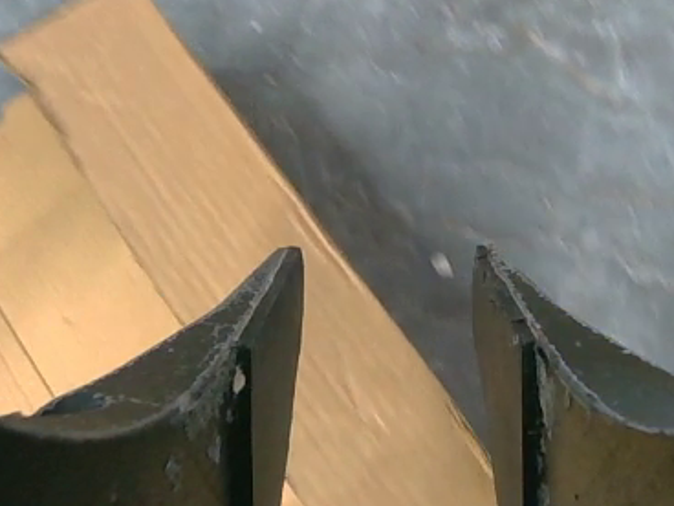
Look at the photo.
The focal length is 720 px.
Find the distance between the spot at column 645, row 114 and the spot at column 356, row 149. Report lengths in centimeters. 12.1
What's the depth of the spot at column 645, row 114 in this frame, in centimeters? 27.8
Quick one: depth of the spot at column 356, row 149, in centimeters? 30.7
In this picture, how far from the camera is the spot at column 449, row 112, in centimeters? 29.7
So how far away from us is the spot at column 495, row 389 in this picture, in centimeters? 12.2
What's the range from the camera to the spot at column 211, row 213, in centimeters? 21.9
Judging from the image, how far is the spot at column 629, row 316 from the spot at column 121, row 57, in centimeters? 20.9
